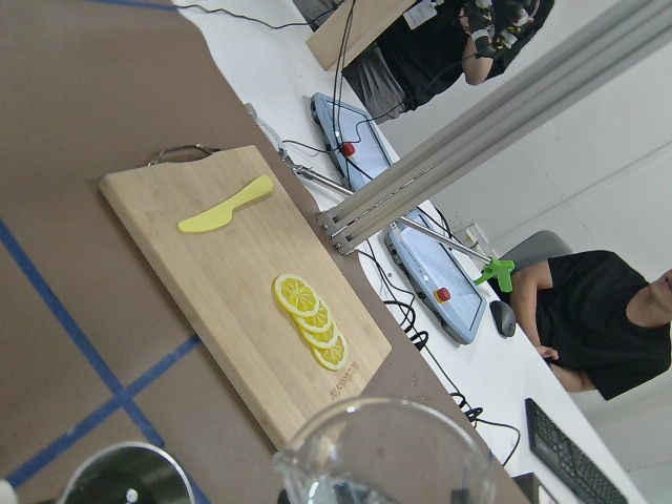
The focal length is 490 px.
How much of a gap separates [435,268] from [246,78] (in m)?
0.568

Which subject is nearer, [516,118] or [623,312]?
[516,118]

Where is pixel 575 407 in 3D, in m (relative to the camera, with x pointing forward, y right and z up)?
(1.372, 0.675, -0.446)

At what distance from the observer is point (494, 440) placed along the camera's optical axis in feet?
3.140

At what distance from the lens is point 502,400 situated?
3.511 feet

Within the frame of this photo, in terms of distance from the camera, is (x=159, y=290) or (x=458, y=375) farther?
(x=458, y=375)

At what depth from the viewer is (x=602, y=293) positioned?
5.280 feet

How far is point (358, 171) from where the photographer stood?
3.417 ft

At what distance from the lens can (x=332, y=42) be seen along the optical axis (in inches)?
48.53

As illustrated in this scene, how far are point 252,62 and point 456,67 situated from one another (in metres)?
0.784

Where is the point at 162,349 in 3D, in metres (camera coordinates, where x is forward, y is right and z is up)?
(0.424, -0.153, -0.086)

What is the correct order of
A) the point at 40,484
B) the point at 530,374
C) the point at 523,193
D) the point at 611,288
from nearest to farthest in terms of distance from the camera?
the point at 40,484
the point at 530,374
the point at 611,288
the point at 523,193

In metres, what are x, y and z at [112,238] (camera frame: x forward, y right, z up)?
(0.443, -0.205, 0.010)

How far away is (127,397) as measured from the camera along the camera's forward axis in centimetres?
38.1

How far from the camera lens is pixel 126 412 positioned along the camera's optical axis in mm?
375

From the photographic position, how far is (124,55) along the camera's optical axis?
0.578 m

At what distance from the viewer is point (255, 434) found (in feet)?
1.476

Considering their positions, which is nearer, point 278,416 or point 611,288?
point 278,416

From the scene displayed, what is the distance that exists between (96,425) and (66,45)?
401 millimetres

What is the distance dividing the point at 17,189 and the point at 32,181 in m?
0.016

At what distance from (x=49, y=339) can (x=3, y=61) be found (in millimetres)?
277

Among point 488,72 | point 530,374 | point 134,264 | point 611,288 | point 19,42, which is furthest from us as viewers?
point 611,288

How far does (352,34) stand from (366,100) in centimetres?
33.6
